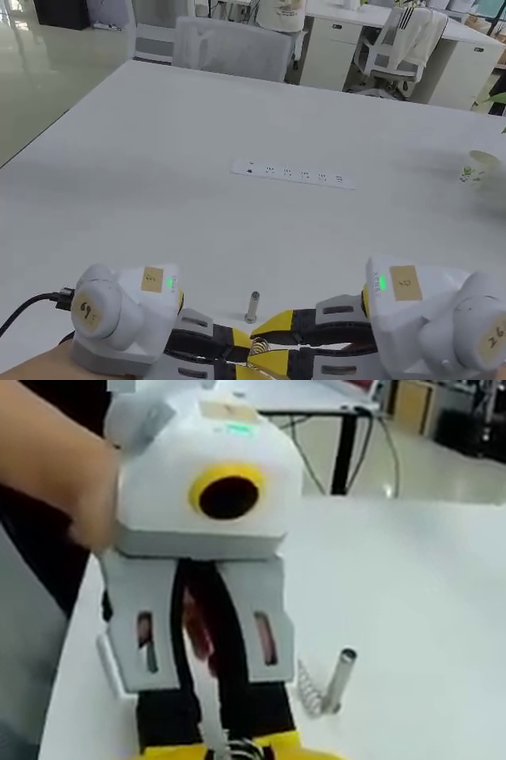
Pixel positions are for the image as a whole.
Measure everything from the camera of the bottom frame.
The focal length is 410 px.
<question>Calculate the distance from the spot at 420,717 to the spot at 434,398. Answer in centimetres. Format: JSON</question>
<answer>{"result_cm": 533.0}</answer>
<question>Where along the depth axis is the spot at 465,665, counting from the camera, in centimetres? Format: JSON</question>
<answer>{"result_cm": 34.4}</answer>
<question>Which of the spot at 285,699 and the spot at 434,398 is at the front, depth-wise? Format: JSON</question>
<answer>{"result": "spot at 285,699"}</answer>
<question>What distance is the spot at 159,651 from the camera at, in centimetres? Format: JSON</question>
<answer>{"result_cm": 15.3}</answer>
